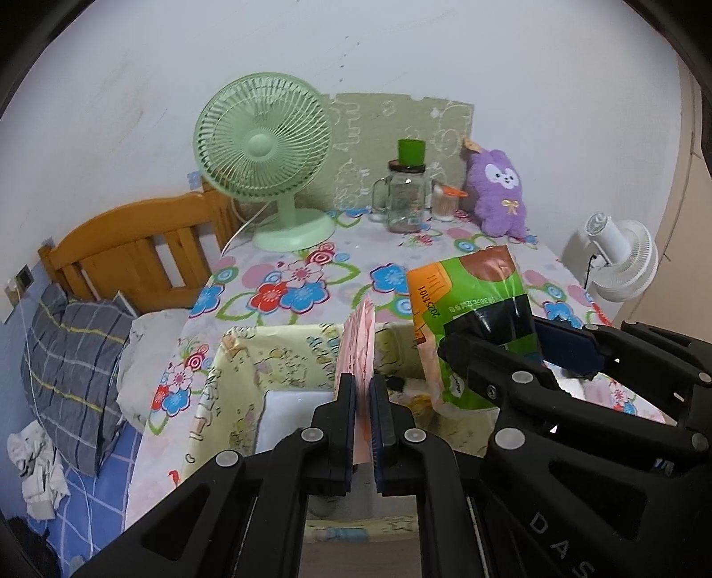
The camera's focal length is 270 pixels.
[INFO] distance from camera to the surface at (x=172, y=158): 0.463 metres
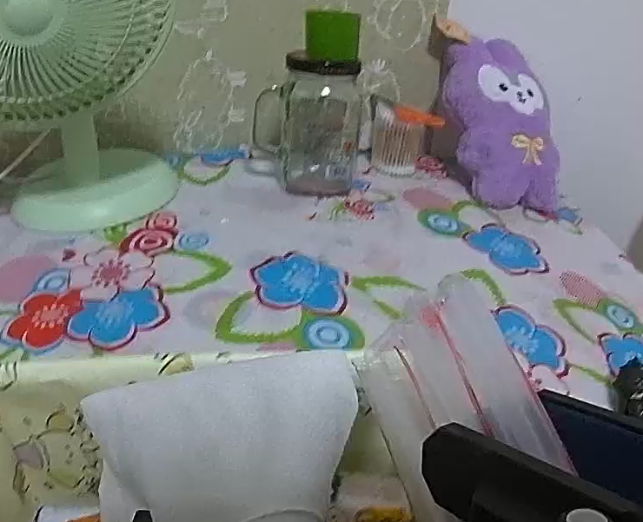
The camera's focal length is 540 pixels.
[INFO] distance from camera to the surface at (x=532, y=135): 0.562 metres
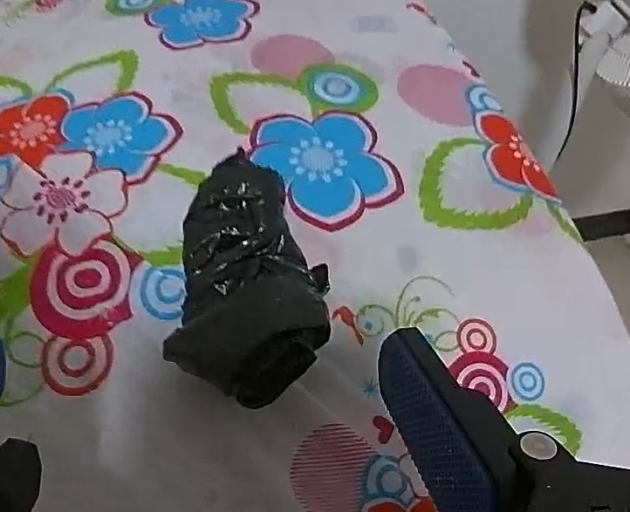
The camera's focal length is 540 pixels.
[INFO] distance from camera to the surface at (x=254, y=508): 0.162 metres
